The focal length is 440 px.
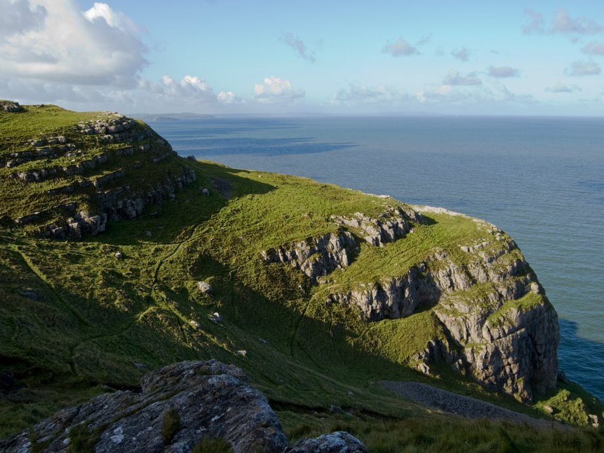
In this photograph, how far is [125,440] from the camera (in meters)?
15.8

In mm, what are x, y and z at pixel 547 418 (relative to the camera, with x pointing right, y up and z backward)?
(37992, -29737, -66708)

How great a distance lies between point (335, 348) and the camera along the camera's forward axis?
230 ft

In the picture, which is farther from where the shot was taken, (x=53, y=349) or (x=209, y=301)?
(x=209, y=301)

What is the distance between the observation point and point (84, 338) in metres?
46.6

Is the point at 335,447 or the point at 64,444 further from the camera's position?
the point at 64,444

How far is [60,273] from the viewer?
2335 inches

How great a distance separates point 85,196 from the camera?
3054 inches

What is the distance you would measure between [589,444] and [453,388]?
57.4m

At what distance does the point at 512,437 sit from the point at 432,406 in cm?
4644

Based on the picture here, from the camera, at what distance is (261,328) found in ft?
228

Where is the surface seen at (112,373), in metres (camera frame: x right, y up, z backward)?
(-16.41, -12.74, -38.40)

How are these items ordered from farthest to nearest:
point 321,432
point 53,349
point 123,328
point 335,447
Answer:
point 123,328 → point 53,349 → point 321,432 → point 335,447

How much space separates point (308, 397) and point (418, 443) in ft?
102

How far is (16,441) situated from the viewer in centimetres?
1855

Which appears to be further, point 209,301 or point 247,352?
point 209,301

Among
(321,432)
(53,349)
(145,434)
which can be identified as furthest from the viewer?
(53,349)

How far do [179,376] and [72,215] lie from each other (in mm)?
63019

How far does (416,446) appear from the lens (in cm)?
1654

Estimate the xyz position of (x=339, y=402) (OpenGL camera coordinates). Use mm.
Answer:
(4084, -19094, -47333)

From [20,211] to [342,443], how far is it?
72822 millimetres

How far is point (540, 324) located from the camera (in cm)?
7401

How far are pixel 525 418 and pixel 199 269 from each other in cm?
5378
